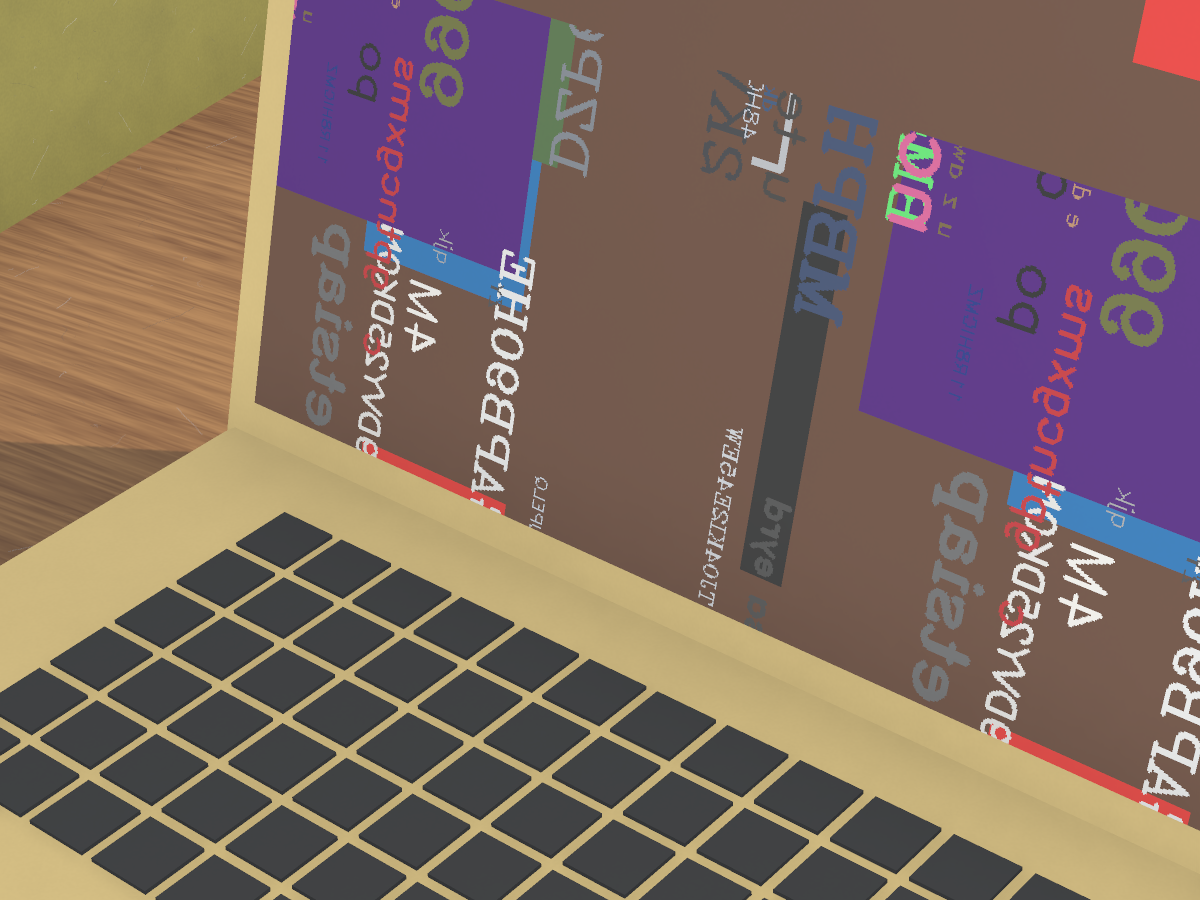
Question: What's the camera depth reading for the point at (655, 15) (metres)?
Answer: 0.565 meters from the camera.

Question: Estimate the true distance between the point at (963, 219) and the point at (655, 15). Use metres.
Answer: It's about 0.084 meters.

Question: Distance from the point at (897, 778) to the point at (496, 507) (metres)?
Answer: roughly 0.123 meters

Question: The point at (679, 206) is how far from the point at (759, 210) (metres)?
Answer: 0.021 meters

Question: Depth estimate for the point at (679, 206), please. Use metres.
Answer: Roughly 0.571 meters.

